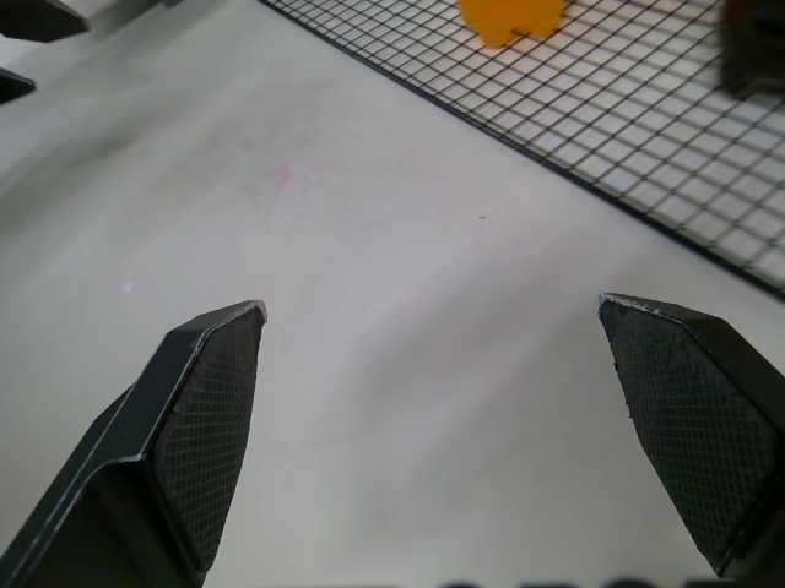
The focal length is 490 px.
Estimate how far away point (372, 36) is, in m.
0.31
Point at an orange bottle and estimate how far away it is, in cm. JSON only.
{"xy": [494, 18], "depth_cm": 24.3}
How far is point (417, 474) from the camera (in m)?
0.15
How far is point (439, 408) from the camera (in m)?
0.16
